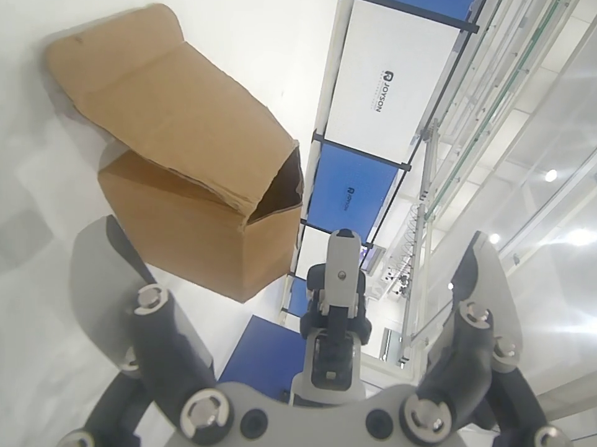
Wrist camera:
how wide would u say the brown cardboard carton is
(a) 204 millimetres (b) 47 millimetres (c) 98 millimetres
c
Along whichever side is longest, how long is the brown cardboard carton?
(a) 342 millimetres (b) 157 millimetres
b
